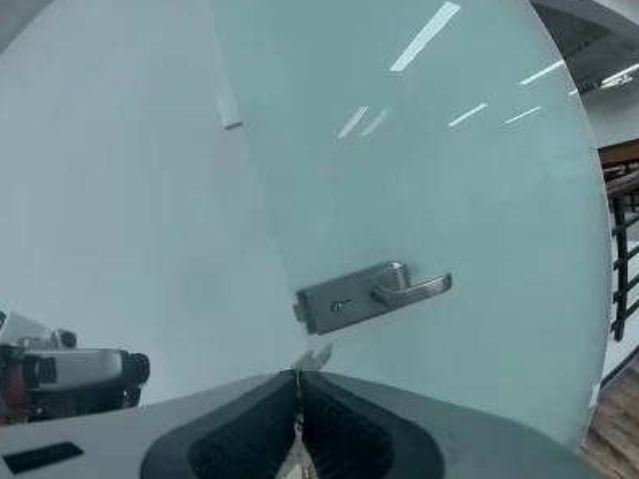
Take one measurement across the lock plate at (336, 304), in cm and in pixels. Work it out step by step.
Physical span ≈ 17.8 cm
Edges: (297, 317), (408, 279)
Span in pixels = √((408 - 297)² + (317 - 279)²) = 117 px
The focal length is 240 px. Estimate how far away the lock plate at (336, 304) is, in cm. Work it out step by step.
Distance = focal length × physical span / span in pixels = 240 × 17.8 / 117 = 36.5 cm
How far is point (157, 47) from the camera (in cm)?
37.6
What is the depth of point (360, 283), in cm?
34.6
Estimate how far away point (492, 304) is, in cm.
38.0
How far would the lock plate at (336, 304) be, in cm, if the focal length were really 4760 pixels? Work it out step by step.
Distance = focal length × physical span / span in pixels = 4760 × 17.8 / 117 = 724.2 cm
